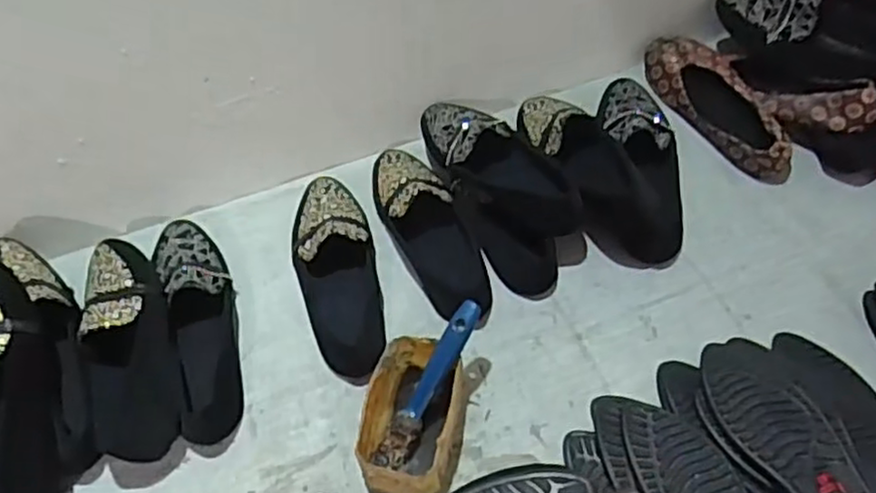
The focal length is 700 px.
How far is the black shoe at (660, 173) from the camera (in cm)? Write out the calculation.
Edge pixels: (625, 77), (664, 263)
Physical size across the line of sight ≈ 21.2 cm
Size in pixels = √((664 - 625)² + (263 - 77)²) = 190 px
Depth = focal length × physical size / size in pixels = 700 × 21.2 / 190 = 78.1 cm
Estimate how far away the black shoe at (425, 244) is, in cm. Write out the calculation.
Edge pixels: (397, 149), (483, 319)
Physical size across the line of sight ≈ 20.3 cm
Size in pixels = √((483 - 397)² + (319 - 149)²) = 191 px
Depth = focal length × physical size / size in pixels = 700 × 20.3 / 191 = 74.4 cm
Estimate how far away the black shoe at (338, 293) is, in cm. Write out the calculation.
Edge pixels: (318, 176), (359, 384)
Physical size across the line of sight ≈ 21.6 cm
Size in pixels = √((359 - 318)² + (384 - 176)²) = 212 px
Depth = focal length × physical size / size in pixels = 700 × 21.6 / 212 = 71.3 cm
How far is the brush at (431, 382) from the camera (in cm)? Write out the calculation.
Edge pixels: (472, 300), (386, 468)
Physical size across the line of sight ≈ 16.2 cm
Size in pixels = √((472 - 386)² + (468 - 300)²) = 189 px
Depth = focal length × physical size / size in pixels = 700 × 16.2 / 189 = 60.0 cm
